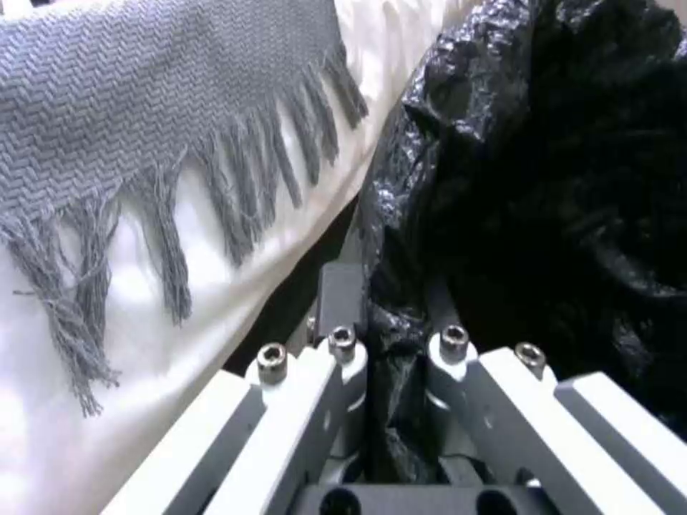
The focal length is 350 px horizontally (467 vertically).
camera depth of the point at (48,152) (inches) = 9.0
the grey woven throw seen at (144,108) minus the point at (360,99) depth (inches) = -9.8
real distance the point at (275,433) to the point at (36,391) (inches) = 8.9
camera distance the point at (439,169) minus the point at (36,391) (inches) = -3.8
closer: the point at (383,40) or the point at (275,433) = point at (275,433)
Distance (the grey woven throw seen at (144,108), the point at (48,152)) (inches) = 2.8
